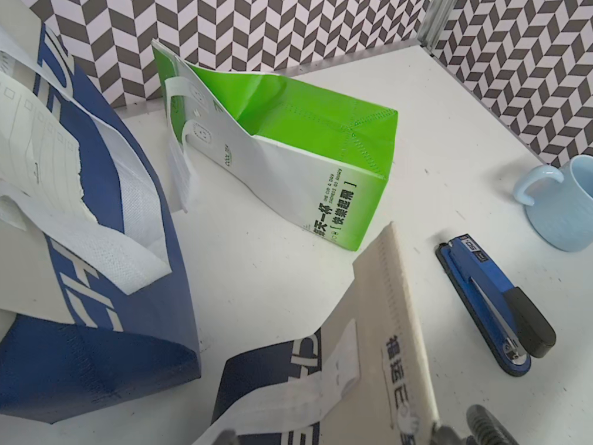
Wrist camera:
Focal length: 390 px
How far does the blue-black stapler lie from the point of view of this shot?
Answer:
It's roughly 405 millimetres from the lens.
Tell me how wide the blue-black stapler is.
Answer:
Approximately 57 millimetres.
